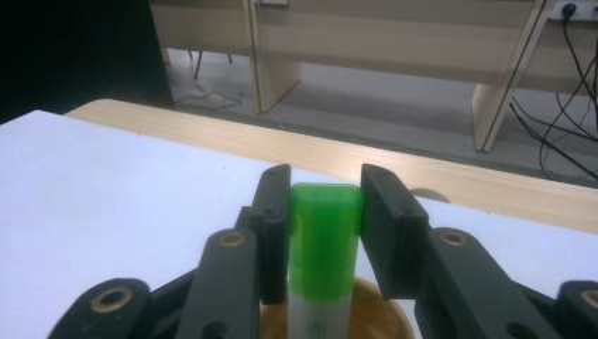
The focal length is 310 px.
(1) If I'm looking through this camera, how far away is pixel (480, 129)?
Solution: 144.6 cm from the camera.
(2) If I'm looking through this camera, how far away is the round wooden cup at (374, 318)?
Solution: 13.1 cm from the camera.
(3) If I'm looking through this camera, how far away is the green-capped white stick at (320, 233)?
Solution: 9.0 cm from the camera.
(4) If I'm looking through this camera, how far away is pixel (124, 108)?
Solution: 49.1 cm from the camera.
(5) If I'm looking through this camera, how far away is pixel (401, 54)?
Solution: 133.0 cm from the camera.
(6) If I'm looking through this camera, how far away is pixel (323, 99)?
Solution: 191.1 cm from the camera.
